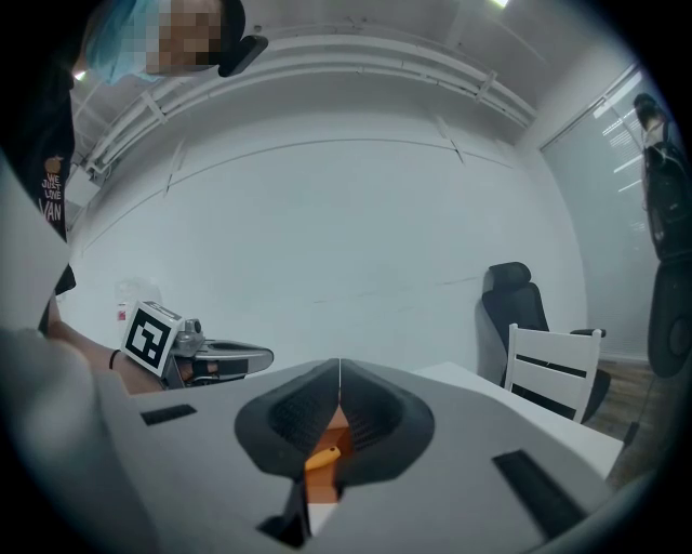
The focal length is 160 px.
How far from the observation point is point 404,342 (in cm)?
79.4

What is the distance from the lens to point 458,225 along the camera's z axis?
0.92 meters

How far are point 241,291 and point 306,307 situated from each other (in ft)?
1.23

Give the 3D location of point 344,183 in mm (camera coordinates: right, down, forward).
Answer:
(-7, -561, 924)

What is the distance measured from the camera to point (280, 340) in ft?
2.53

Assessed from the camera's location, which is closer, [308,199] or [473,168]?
[308,199]

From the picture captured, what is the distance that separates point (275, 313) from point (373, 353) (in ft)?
1.78

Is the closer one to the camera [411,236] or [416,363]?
[416,363]

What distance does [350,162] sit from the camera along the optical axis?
0.95 m

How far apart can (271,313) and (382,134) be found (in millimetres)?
1464

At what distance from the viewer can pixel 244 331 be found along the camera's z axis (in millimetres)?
768

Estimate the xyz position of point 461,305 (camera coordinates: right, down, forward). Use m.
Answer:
(0.681, 0.180, 0.839)

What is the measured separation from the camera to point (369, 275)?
841 millimetres

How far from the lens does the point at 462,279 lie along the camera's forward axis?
86.4 centimetres

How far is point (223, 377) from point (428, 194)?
48.95 inches

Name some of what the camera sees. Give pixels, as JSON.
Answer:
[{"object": "handle", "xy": [323, 454]}, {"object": "box", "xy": [323, 485]}]

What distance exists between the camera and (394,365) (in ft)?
2.53

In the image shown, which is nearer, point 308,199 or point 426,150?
point 308,199
